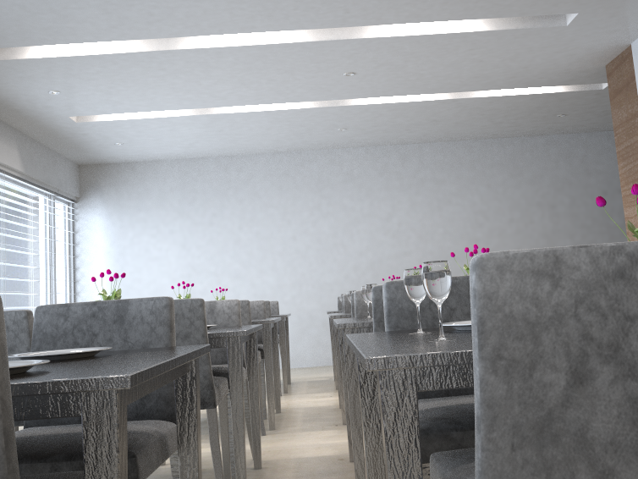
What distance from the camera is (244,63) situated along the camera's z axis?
5465 millimetres

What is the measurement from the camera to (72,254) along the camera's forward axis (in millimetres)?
8688

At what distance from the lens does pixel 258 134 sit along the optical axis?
783 cm

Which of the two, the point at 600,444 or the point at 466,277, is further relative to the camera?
the point at 466,277

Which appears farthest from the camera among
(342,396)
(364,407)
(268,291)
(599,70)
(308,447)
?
(268,291)

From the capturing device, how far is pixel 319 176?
879 centimetres

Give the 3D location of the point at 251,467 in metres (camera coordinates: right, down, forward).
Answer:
(-0.30, 1.03, 3.46)

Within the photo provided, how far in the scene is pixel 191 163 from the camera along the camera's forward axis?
8.81 metres

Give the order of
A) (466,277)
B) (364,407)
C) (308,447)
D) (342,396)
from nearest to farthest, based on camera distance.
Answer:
(364,407) < (466,277) < (308,447) < (342,396)

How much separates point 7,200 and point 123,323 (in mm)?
5675

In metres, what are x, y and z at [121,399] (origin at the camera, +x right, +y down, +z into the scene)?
(-0.29, 0.23, 1.11)

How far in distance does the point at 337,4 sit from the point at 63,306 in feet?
9.98

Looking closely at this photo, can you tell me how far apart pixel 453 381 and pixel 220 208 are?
25.6 ft

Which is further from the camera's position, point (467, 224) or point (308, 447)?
point (467, 224)

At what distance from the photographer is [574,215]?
8750 mm

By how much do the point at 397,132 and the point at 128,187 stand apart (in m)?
3.21

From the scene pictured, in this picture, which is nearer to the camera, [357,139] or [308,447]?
[308,447]

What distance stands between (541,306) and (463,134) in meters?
7.86

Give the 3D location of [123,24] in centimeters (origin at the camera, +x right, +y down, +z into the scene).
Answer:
(-122, -133, 459)

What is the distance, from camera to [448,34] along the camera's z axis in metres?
5.12

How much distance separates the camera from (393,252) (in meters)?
8.71

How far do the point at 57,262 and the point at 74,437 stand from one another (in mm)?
7140

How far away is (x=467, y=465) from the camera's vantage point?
1155 mm
